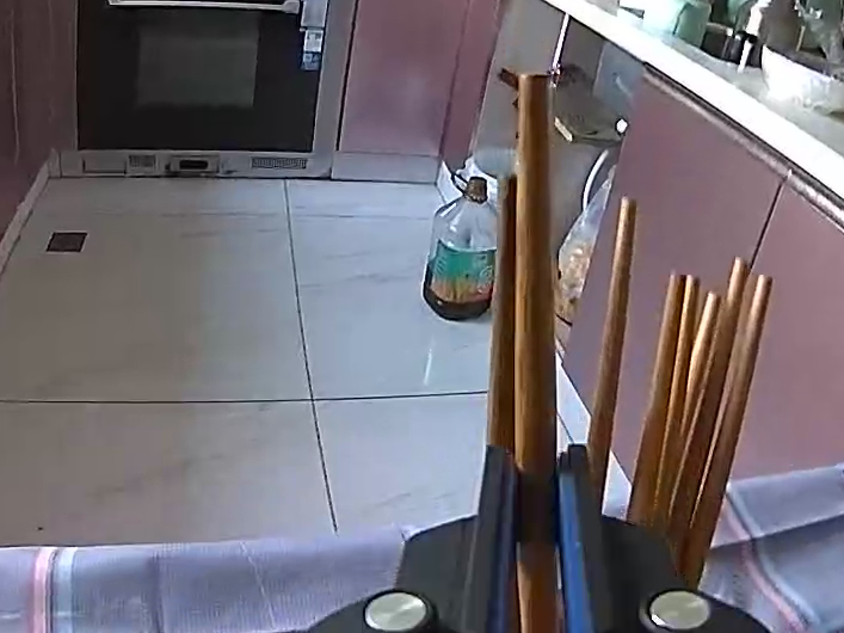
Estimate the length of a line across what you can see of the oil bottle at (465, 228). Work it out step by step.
True size ≈ 35.0 cm
Opposite edges: (454, 319), (472, 176)
Size in the image = √((472 − 454)² + (319 − 176)²) = 144 px
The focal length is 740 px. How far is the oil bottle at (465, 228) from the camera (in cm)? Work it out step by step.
Depth = focal length × true size / size in the image = 740 × 35.0 / 144 = 179.9 cm
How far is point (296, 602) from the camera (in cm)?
28.2
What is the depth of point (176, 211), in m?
1.94
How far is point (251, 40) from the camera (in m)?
1.97
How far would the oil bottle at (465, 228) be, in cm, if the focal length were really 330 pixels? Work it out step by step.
Depth = focal length × true size / size in the image = 330 × 35.0 / 144 = 80.2 cm
